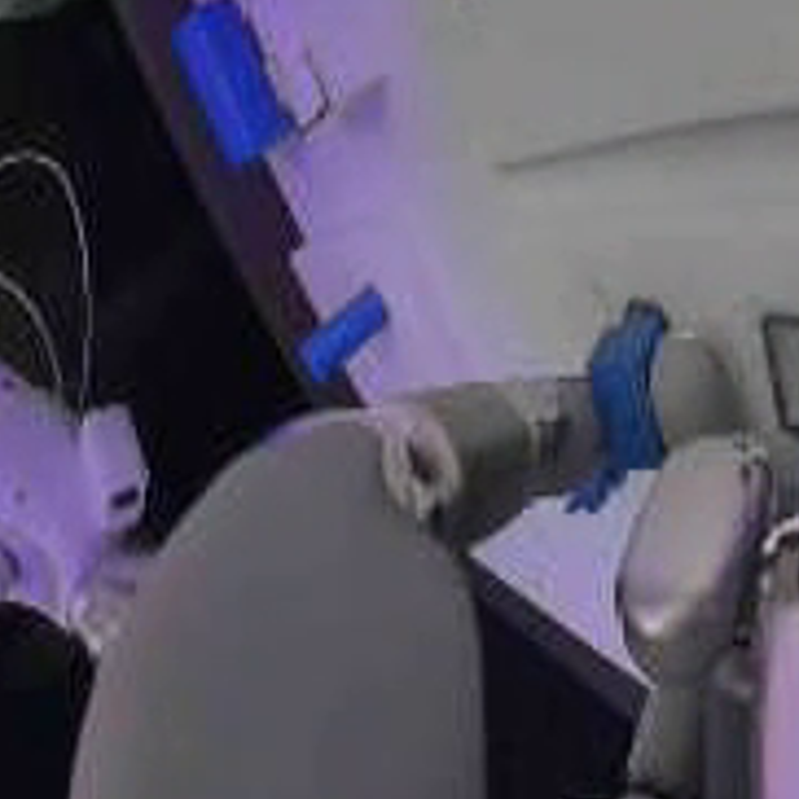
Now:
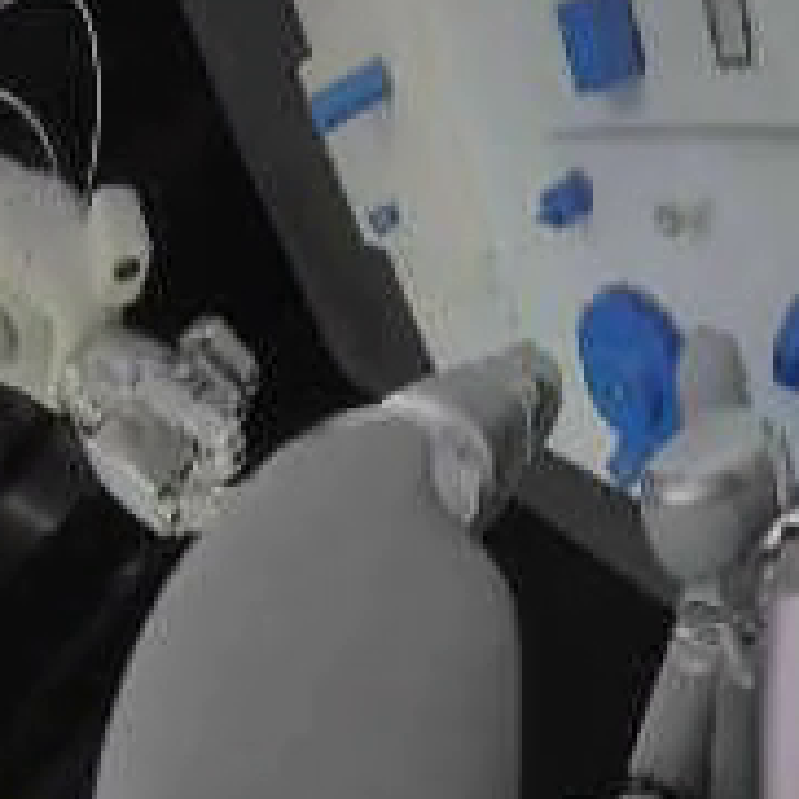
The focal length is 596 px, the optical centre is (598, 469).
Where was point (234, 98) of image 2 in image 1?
[235, 248]
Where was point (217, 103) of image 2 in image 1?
[218, 246]
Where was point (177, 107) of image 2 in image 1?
[178, 253]
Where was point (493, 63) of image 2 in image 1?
[506, 330]
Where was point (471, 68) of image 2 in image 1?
[481, 325]
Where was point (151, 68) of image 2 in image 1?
[148, 214]
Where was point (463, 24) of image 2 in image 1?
[467, 279]
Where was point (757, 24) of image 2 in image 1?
out of view
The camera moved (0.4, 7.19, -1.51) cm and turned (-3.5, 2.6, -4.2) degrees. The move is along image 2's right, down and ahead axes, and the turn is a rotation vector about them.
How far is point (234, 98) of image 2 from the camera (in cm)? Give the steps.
Match in image 1: (235, 248)
Lens distortion: too large to triangulate
Depth by eye ~ 49.7 cm
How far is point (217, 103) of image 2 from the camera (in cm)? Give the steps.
Match in image 1: (218, 246)
Lens distortion: too large to triangulate
Depth by eye ~ 55.1 cm
